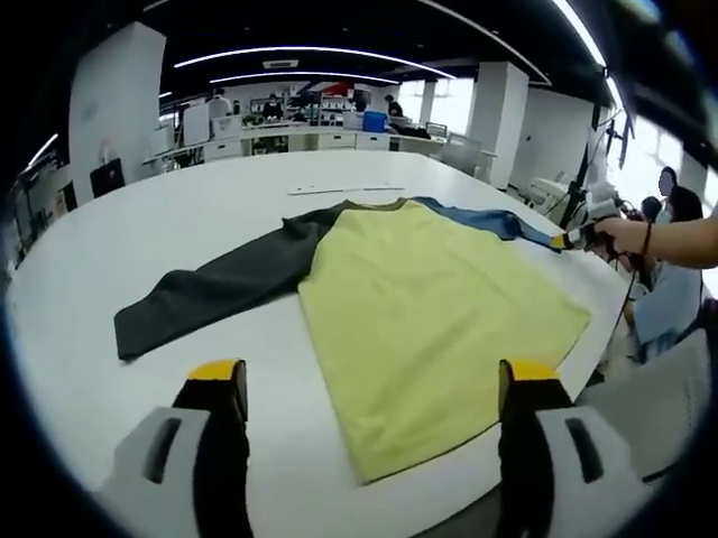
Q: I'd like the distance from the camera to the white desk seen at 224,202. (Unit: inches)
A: 17.7
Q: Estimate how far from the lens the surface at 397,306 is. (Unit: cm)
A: 24.2
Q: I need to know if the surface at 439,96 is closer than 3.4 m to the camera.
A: No
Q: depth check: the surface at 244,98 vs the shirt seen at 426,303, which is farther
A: surface at 244,98
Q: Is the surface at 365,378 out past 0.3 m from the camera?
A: No
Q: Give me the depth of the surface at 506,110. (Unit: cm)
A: 299.2
